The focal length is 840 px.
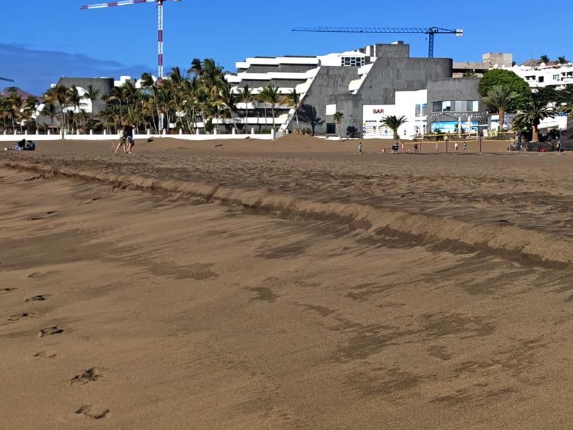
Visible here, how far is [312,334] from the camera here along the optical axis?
5697 millimetres

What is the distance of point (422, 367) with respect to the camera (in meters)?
4.82

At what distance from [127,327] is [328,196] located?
703 centimetres

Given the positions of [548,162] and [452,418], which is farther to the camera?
[548,162]

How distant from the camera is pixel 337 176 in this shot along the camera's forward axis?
2155 cm

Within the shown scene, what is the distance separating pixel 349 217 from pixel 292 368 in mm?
5195

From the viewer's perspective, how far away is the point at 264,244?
909cm

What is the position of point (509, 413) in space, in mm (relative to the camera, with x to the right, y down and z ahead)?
(1070, 952, 4051)

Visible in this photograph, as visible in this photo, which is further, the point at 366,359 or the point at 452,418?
the point at 366,359

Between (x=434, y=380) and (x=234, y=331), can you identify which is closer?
(x=434, y=380)

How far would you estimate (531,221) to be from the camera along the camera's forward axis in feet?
30.6

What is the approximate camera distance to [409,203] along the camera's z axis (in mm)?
11791

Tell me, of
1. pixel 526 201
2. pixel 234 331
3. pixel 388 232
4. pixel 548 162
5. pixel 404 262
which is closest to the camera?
pixel 234 331

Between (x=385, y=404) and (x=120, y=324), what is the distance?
9.19 ft

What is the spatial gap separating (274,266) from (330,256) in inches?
23.0

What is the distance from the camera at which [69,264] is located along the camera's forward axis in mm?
9223

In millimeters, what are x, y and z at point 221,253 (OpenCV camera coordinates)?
(-692, 405, 8895)

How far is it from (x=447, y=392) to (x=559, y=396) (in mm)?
559

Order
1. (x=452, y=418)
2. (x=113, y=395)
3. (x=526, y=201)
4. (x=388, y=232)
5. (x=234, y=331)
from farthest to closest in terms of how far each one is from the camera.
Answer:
1. (x=526, y=201)
2. (x=388, y=232)
3. (x=234, y=331)
4. (x=113, y=395)
5. (x=452, y=418)

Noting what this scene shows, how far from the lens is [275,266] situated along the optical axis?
7.95 meters

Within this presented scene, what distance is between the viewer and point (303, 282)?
7.20 meters

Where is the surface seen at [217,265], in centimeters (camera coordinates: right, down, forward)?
(-69, 50, 831)

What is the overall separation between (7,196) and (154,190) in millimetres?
3674
